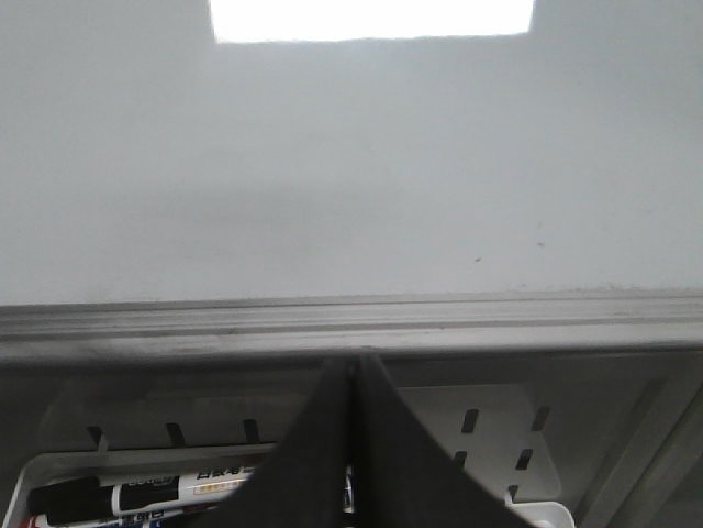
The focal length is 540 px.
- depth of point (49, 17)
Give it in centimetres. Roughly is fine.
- approx. 20 cm
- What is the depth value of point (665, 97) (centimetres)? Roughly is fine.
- approx. 22 cm
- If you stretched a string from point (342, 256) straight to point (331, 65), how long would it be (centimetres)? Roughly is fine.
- approx. 7 cm
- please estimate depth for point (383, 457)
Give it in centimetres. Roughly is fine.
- approx. 8 cm
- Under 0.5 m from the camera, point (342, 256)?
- yep
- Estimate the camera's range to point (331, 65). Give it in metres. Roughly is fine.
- approx. 0.21 m
